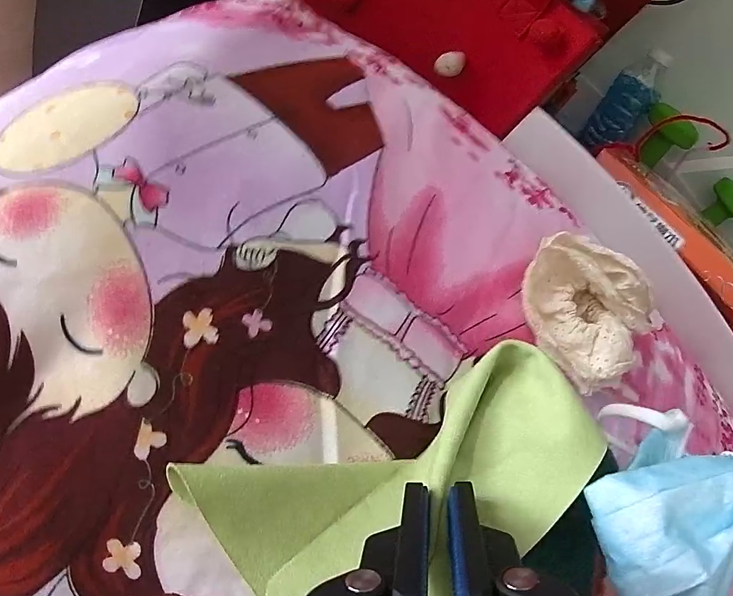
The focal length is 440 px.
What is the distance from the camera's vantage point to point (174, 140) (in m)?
0.16

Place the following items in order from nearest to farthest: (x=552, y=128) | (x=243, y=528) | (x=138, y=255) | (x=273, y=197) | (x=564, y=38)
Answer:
(x=243, y=528), (x=138, y=255), (x=273, y=197), (x=564, y=38), (x=552, y=128)

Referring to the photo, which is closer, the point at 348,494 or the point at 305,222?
the point at 348,494

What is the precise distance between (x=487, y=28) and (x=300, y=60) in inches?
6.84

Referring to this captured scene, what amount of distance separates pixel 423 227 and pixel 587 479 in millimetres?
146

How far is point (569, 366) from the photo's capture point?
0.667ft

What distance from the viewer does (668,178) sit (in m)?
0.52

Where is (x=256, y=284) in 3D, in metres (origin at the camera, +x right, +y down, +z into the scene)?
(-0.040, -0.006, 0.157)

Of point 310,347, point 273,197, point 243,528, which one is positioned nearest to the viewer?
point 243,528

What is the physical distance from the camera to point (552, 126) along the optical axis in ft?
1.05

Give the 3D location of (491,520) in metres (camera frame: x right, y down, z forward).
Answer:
(0.037, 0.067, 0.116)

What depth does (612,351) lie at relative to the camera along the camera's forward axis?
0.666 feet

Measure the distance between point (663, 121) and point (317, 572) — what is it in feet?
1.89

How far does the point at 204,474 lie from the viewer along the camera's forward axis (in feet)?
0.37

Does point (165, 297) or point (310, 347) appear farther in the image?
point (310, 347)

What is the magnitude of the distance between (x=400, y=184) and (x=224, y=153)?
0.10 m

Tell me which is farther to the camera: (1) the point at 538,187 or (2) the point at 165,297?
(1) the point at 538,187

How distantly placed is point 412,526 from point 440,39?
37.9 centimetres

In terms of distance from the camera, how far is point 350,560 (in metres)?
0.11

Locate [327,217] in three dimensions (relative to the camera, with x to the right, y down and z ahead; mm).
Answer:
(-18, -35, 190)

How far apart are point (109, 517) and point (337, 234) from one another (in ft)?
0.46

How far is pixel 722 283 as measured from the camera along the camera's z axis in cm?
32.1

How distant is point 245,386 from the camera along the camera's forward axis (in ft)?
0.45
